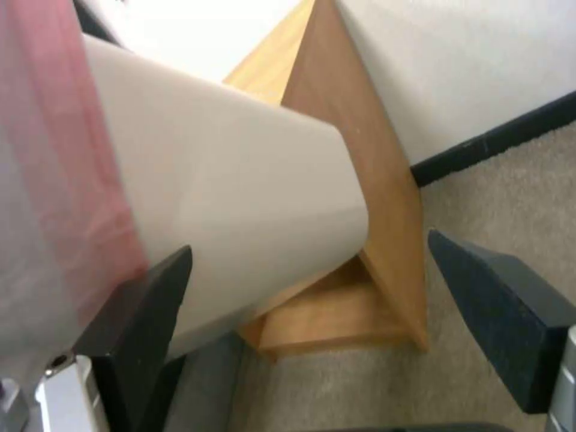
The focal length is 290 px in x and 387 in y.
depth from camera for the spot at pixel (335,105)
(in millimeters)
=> about 451 mm
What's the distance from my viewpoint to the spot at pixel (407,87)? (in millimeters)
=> about 613 mm
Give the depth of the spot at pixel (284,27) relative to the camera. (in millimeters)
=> about 537 mm
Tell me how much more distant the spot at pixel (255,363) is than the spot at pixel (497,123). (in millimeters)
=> about 187 mm
